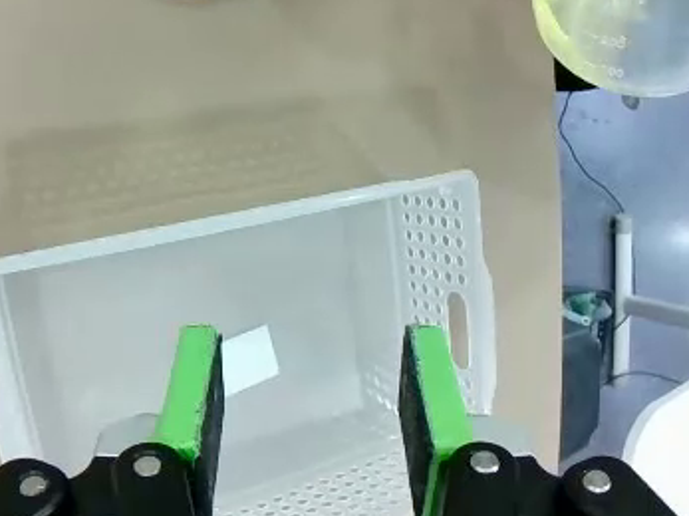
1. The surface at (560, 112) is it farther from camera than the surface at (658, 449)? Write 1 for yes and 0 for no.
1
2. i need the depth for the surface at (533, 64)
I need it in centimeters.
53.9 cm
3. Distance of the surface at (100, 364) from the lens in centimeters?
39.7 cm
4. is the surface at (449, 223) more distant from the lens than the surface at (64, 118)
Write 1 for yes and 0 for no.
1
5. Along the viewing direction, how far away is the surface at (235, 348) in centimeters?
43.9 cm
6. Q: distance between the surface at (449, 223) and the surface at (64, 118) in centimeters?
23.8 cm
